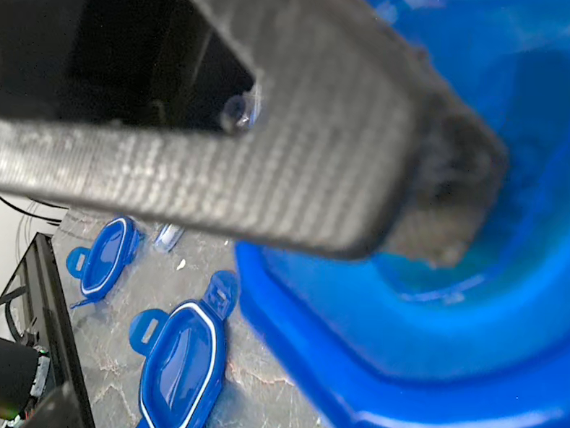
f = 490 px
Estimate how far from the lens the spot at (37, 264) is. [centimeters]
67.6 centimeters

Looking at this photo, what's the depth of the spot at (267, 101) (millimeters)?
46 millimeters

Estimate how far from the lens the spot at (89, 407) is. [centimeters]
42.3 centimeters

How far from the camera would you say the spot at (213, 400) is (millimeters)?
307 millimeters

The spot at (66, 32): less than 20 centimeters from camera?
yes

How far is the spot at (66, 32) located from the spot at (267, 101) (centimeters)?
4.4 centimeters

